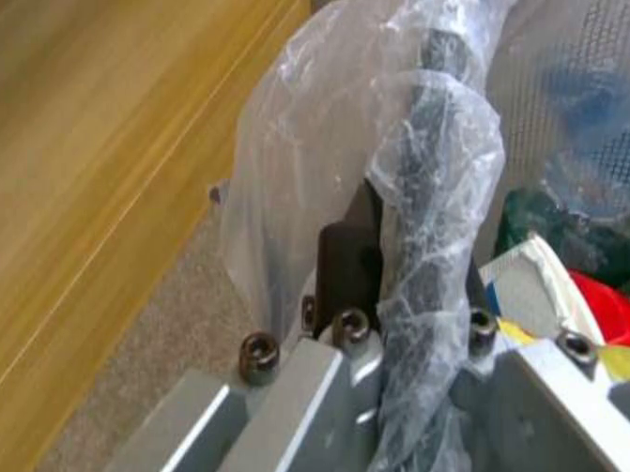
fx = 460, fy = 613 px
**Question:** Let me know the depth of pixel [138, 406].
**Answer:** 0.416 m.

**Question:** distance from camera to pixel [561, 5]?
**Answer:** 0.169 m.

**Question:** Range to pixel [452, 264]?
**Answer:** 0.095 m.

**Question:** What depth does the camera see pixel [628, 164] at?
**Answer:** 0.191 m.

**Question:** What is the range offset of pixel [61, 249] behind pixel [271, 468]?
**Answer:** 0.323 m.

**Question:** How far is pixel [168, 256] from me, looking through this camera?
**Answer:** 0.463 m.

